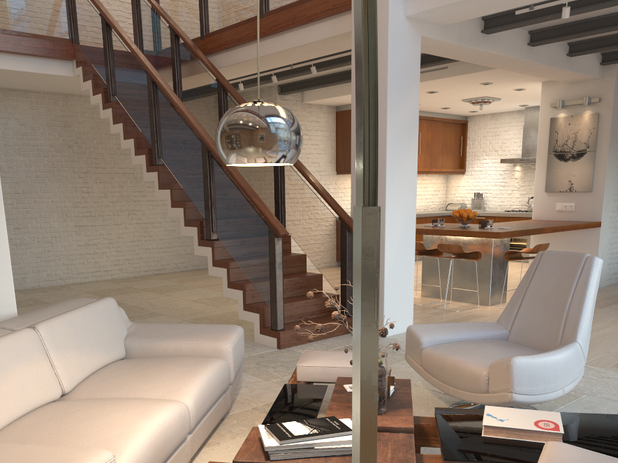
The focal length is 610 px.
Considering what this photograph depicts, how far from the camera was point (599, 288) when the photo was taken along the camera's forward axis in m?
8.52

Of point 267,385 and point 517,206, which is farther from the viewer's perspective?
point 517,206

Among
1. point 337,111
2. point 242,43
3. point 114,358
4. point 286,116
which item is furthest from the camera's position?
point 337,111

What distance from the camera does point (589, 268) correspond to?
12.0 ft

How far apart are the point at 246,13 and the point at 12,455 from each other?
6.34m

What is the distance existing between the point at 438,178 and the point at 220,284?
19.8ft

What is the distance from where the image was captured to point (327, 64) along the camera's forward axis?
821 centimetres

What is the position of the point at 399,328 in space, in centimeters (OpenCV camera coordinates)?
(90, 96, 595)

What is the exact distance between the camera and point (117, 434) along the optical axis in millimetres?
2390

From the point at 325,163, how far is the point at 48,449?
927cm

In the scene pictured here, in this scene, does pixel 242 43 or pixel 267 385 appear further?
pixel 242 43

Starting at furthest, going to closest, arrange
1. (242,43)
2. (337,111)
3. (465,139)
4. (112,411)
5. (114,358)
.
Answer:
(465,139) > (337,111) > (242,43) > (114,358) > (112,411)

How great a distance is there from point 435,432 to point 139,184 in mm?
8496

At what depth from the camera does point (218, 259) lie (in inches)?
240

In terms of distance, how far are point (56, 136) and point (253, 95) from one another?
10.7ft

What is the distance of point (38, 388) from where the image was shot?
2833mm

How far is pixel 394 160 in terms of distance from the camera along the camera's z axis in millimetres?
5753

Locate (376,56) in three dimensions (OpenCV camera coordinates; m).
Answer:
(0.05, -0.13, 0.49)

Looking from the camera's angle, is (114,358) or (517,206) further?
(517,206)

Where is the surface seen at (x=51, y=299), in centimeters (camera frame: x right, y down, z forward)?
(-350, 92, 819)

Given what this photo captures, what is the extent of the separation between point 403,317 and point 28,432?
4109mm

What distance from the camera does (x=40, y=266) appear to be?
9293 mm

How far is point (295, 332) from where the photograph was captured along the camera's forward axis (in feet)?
18.0
